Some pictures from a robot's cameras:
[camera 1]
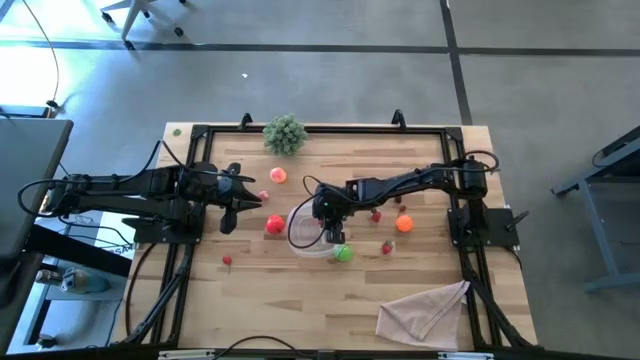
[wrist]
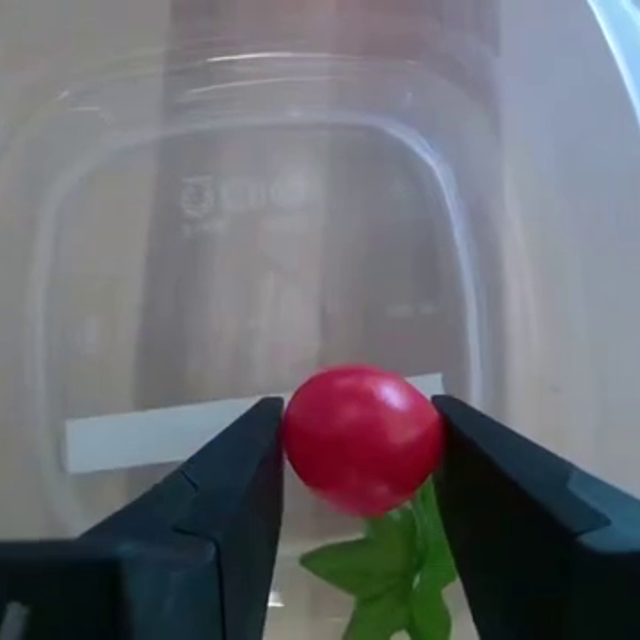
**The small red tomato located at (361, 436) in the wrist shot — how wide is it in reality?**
2.5 centimetres

